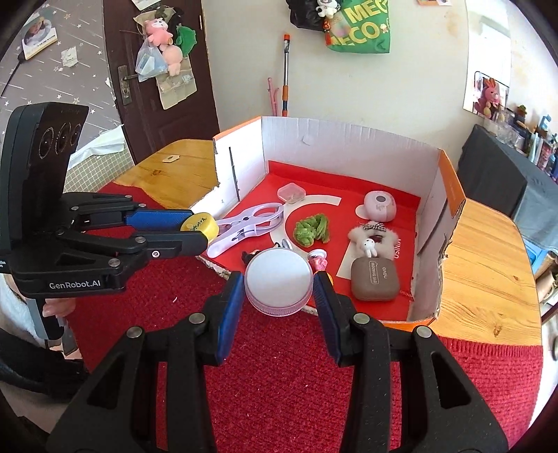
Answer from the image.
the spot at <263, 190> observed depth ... 34 centimetres
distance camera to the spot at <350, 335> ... 7 centimetres
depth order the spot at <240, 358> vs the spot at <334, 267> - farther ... The spot at <334, 267>
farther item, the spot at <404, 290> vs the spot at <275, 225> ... The spot at <275, 225>
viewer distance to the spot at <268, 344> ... 17 centimetres
